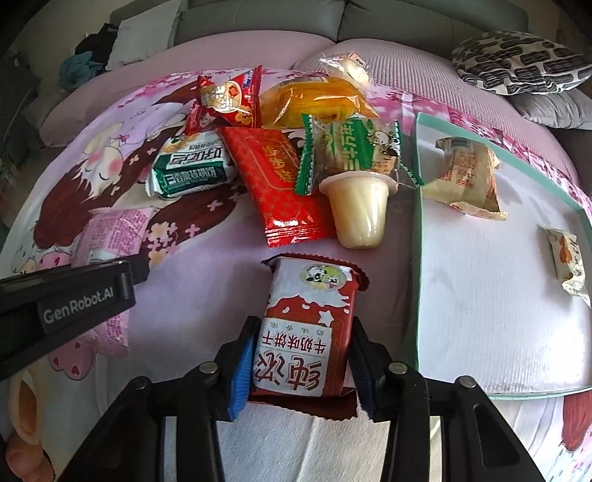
**Question:** Range to the surface at (232, 373)?
1. 4.1 cm 2. 7.2 cm
**Answer:** 2.

**Question:** For my depth test, please say which of the surface at (388, 191) and the surface at (113, 155) is the farther object.
1. the surface at (113, 155) 2. the surface at (388, 191)
**Answer:** 1.

**Question:** Tell me how far into the scene the surface at (100, 268) sits, measured from the camera.
1. 3.4 cm 2. 6.4 cm
**Answer:** 2.

**Question:** How big is the depth gap between the surface at (236, 236) and the surface at (380, 310)?
1. 1.5 cm 2. 2.8 cm
**Answer:** 2.

